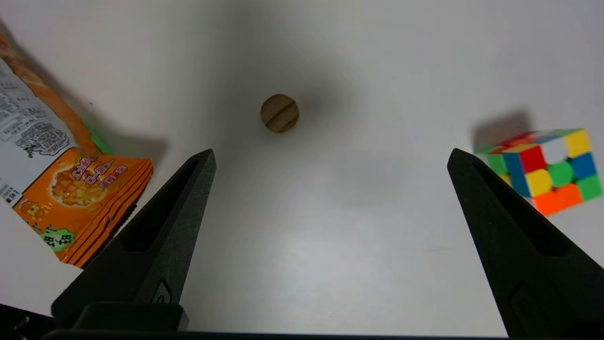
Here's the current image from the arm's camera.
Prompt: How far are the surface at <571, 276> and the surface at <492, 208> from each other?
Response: roughly 1.0 inches

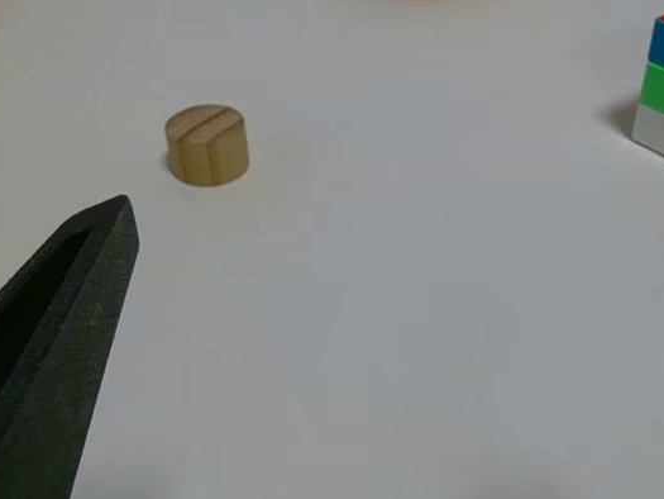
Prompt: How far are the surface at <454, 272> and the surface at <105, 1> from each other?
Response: roughly 12.2 inches

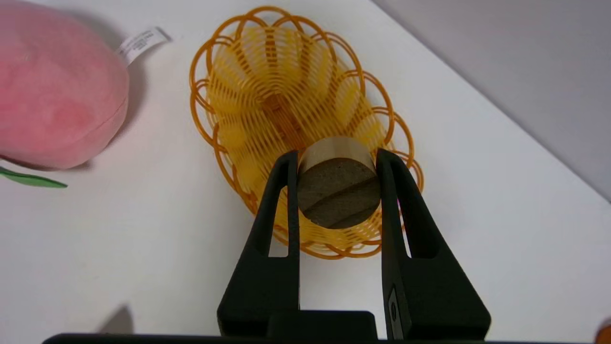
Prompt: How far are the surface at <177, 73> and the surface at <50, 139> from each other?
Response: roughly 4.2 inches

